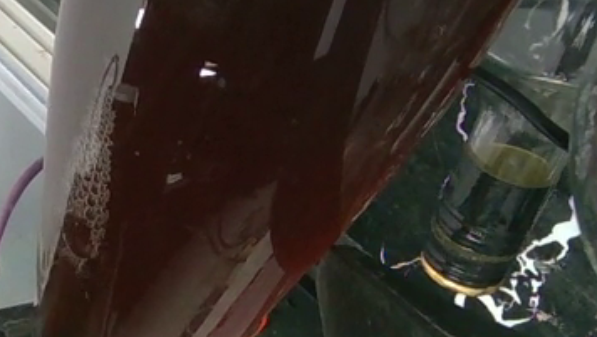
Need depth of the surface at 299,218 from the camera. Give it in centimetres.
11.4 centimetres
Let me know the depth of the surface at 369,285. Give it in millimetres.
122 millimetres
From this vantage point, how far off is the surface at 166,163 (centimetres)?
10.5 centimetres
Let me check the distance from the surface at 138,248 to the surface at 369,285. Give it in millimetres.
38 millimetres
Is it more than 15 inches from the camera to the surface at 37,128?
Yes
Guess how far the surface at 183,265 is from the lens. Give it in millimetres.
122 millimetres
